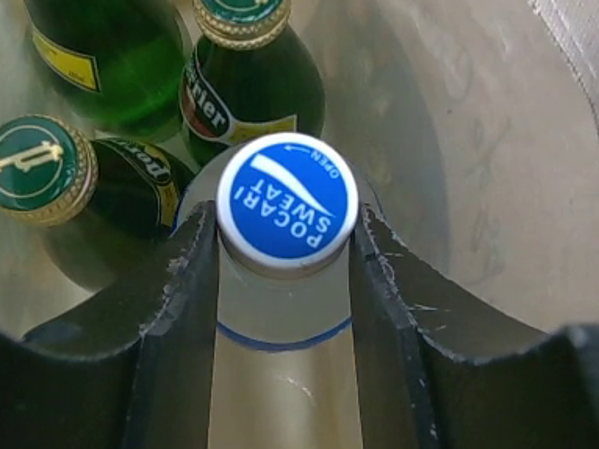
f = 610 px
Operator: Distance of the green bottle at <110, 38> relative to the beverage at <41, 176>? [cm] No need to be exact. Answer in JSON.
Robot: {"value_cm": 10}
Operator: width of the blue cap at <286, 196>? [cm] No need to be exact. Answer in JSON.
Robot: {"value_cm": 3}
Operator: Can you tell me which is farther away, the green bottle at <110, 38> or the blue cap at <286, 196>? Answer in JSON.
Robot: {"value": "green bottle"}
